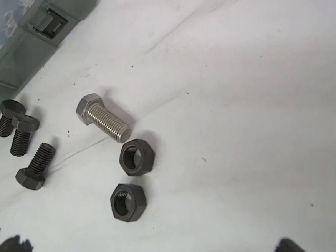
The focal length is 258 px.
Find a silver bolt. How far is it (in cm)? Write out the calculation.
Position in the image: (103, 122)
Edge pixels: (81, 99), (124, 142)
Span in pixels = √((124 − 81)² + (142 − 99)²) = 61 px
Physical span ≈ 5.1 cm
Distance = focal length × physical span / span in pixels = 258 × 5.1 / 61 = 21.6 cm
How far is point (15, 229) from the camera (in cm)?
27.2
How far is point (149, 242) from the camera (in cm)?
18.4
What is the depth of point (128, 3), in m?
0.250
